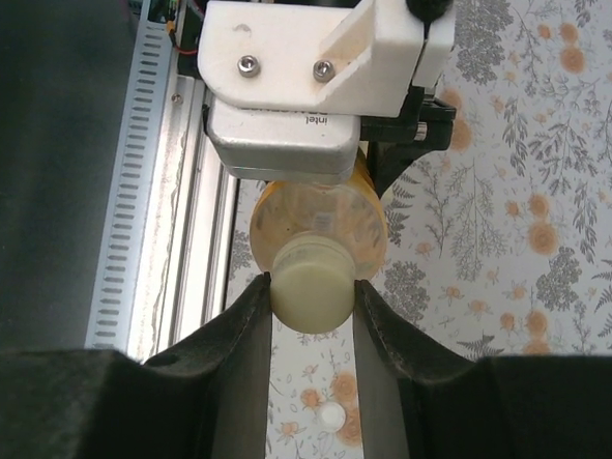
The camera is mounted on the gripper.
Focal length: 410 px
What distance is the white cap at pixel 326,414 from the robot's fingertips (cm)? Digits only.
33.3
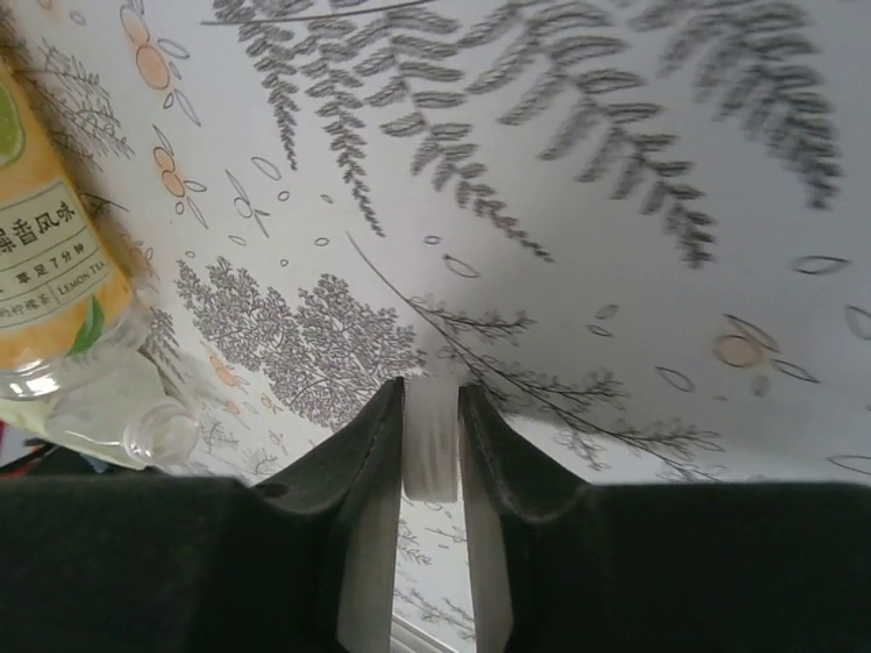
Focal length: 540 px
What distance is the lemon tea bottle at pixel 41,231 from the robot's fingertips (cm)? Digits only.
14.2
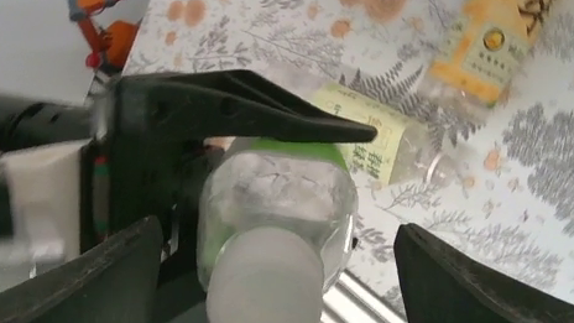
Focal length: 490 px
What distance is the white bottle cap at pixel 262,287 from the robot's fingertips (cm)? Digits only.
2.4
